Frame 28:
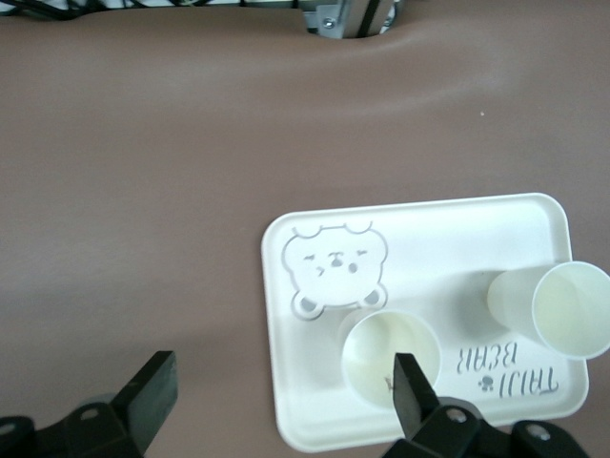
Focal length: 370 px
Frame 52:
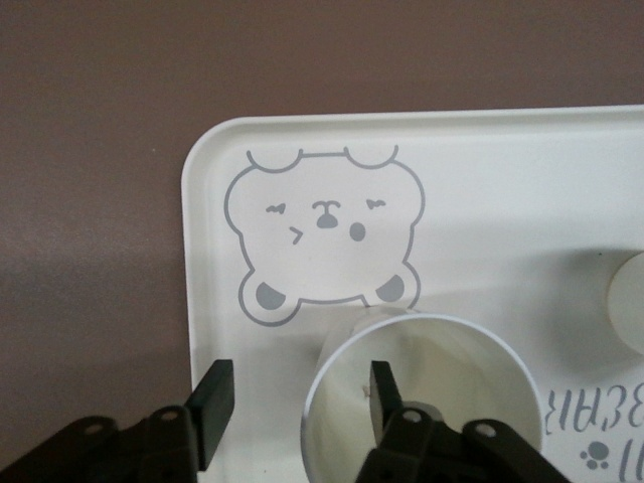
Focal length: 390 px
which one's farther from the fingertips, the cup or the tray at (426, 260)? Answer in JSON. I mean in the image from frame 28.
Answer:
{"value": "tray"}
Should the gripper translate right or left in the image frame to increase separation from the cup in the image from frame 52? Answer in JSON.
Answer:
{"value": "left"}
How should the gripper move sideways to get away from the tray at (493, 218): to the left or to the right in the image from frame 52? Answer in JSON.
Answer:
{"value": "left"}
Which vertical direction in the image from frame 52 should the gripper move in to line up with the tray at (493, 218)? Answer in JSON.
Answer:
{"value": "up"}
